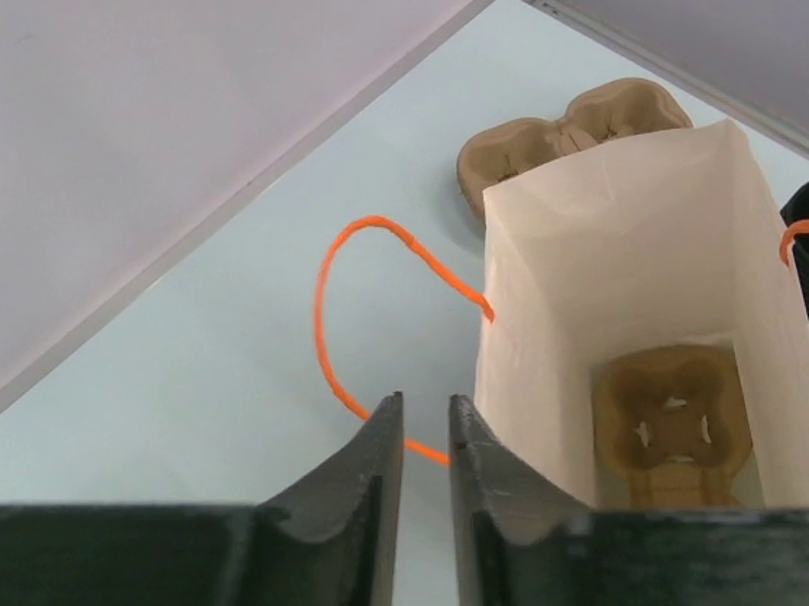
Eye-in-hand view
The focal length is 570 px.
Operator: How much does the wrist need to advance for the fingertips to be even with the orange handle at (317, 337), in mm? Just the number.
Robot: 247
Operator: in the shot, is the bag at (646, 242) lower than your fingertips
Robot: no
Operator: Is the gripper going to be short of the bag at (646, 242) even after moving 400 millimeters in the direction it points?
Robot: no
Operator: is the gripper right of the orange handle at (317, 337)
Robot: yes
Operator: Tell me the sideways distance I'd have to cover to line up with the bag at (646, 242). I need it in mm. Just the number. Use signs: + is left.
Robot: -120
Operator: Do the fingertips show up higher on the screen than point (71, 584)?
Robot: yes
